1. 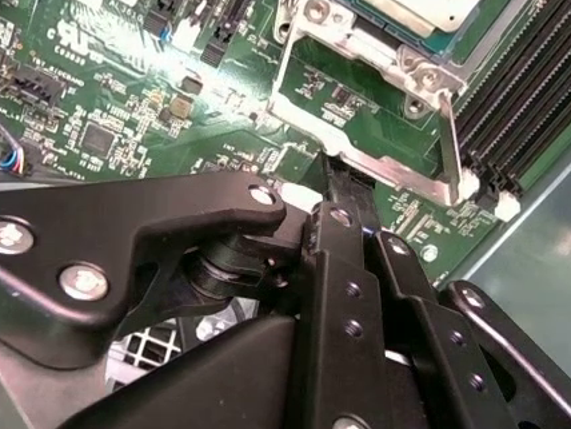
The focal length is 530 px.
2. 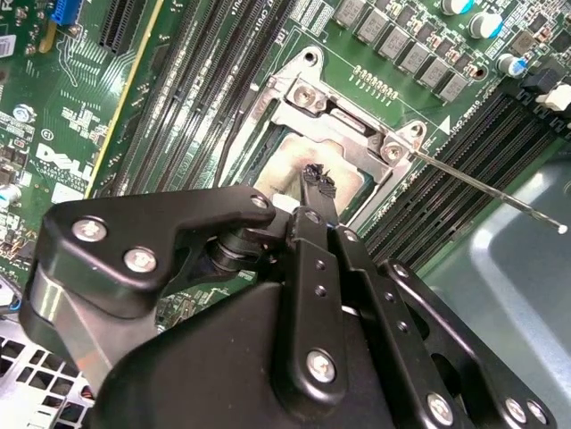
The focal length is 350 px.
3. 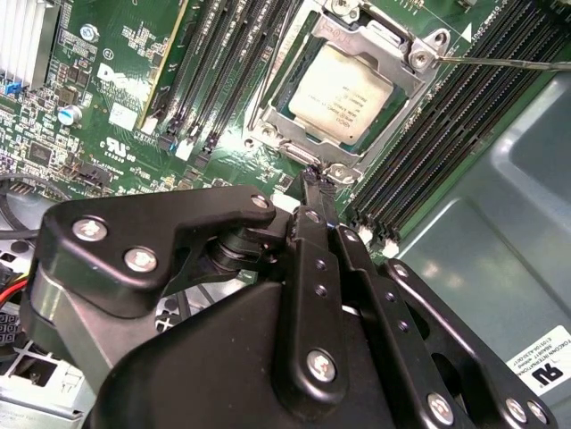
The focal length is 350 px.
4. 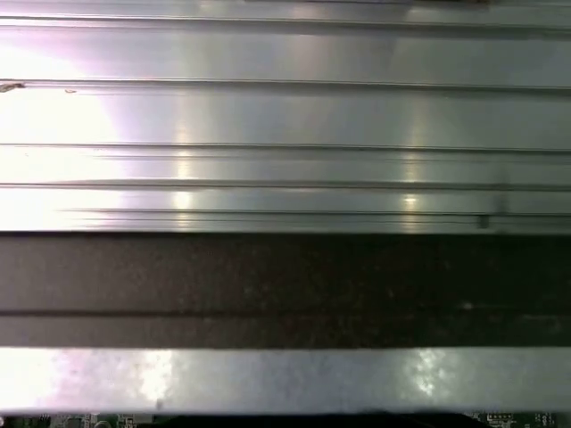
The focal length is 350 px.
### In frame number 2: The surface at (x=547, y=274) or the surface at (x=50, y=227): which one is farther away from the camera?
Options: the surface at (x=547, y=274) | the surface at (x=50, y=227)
the surface at (x=547, y=274)

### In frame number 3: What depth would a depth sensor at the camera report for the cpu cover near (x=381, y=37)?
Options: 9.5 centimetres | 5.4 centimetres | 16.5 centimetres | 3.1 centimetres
16.5 centimetres

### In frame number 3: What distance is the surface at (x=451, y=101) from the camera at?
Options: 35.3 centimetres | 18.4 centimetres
18.4 centimetres

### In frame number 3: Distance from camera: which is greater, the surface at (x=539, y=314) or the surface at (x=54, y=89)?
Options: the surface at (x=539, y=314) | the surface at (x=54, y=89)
the surface at (x=54, y=89)

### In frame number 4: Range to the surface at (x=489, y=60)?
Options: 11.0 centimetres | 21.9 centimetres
21.9 centimetres

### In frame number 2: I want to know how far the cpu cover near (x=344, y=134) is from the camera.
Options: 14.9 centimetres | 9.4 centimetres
14.9 centimetres

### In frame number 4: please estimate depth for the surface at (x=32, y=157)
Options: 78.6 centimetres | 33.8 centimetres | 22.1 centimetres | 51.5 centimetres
22.1 centimetres

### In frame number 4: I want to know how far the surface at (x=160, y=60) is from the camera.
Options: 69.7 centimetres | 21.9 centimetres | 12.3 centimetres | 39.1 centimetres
21.9 centimetres

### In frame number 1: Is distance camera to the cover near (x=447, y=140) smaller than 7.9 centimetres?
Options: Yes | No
No

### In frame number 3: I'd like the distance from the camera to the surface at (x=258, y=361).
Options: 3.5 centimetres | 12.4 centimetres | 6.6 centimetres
6.6 centimetres

